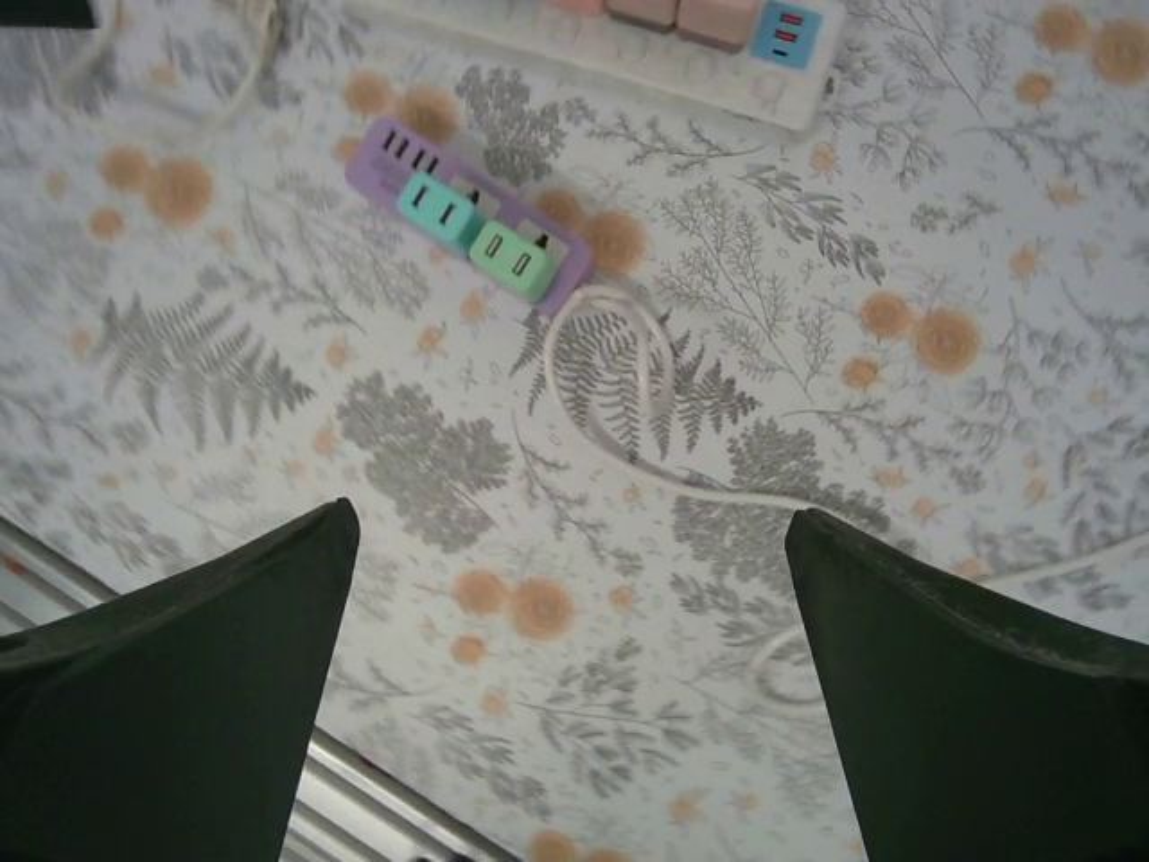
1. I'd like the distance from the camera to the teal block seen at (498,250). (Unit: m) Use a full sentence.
The camera sees the teal block seen at (498,250) at a depth of 0.378 m.
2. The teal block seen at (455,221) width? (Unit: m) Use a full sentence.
A grasp on the teal block seen at (455,221) requires a jaw opening of about 0.027 m.
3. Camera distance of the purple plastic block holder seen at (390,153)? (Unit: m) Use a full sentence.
Relative to the camera, the purple plastic block holder seen at (390,153) sits at a depth of 0.427 m.
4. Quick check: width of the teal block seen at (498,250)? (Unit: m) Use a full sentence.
The span of the teal block seen at (498,250) from edge to edge is 0.026 m.
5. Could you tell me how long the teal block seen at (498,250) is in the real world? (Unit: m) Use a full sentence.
The actual length of the teal block seen at (498,250) is close to 0.048 m.
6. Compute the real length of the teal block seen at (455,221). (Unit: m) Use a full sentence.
Taking its longest dimension, the teal block seen at (455,221) measures about 0.046 m.
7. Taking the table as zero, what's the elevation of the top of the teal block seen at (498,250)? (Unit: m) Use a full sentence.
The top of the teal block seen at (498,250) is 0.076 m above the table.
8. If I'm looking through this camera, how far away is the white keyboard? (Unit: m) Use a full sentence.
The scene depth at the white keyboard is 0.411 m.
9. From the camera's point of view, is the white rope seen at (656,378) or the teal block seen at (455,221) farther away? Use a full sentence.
Of the teal block seen at (455,221) and the white rope seen at (656,378), the one sitting further away is the white rope.
